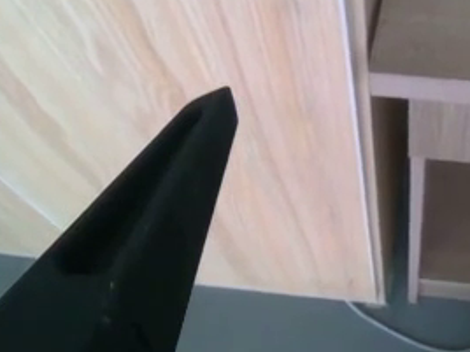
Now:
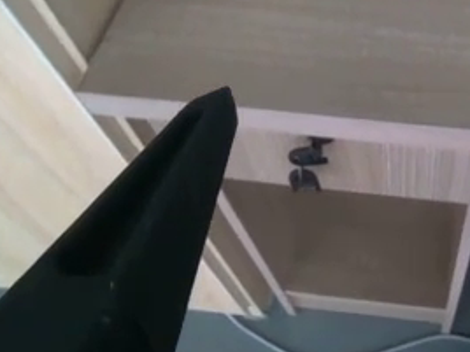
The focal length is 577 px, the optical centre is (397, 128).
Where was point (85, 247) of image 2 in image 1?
on the gripper
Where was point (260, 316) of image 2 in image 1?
[383, 304]
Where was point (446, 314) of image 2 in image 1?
out of view
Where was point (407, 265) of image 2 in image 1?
out of view
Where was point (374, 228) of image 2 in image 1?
out of view
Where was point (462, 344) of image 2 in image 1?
out of view
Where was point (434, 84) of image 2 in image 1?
out of view
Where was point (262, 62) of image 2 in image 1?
out of view
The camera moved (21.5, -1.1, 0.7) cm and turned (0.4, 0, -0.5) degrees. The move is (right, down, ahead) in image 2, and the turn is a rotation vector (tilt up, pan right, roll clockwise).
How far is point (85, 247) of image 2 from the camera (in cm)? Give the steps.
In image 1: it moves with the camera, so can't triangulate
Depth ≈ 8.8 cm
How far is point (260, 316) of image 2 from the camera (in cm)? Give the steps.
In image 1: (383, 304)
Lens distortion: small
Corrected for the turn = (383, 304) rotated by (-0.4, 0, 0.5) degrees = (381, 308)
Shift in x = 381 - 260 = 121 px
Pixels from centre = 381 - 397 = -16 px
Depth = (focal length × move right - pixels from centre × move ahead) / shift = (577 × 21.5 - (-16) × 0.7) / 121 = (12405.5 - (-11.2)) / 121 = 12416.7 / 121 = 102.6 cm
